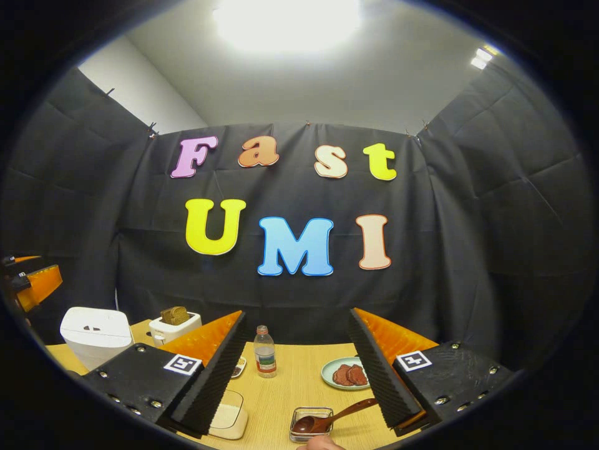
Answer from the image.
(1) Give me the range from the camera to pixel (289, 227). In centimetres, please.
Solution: 93.8 centimetres.
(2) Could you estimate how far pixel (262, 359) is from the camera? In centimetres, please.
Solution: I'd estimate 43.7 centimetres.
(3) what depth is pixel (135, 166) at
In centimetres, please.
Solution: The camera is 98.1 centimetres from pixel (135, 166).
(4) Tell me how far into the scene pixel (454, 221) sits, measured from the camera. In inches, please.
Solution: It's roughly 28.8 inches from the lens.
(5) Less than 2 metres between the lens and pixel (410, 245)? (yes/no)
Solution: yes
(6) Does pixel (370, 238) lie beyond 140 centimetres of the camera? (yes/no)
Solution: no
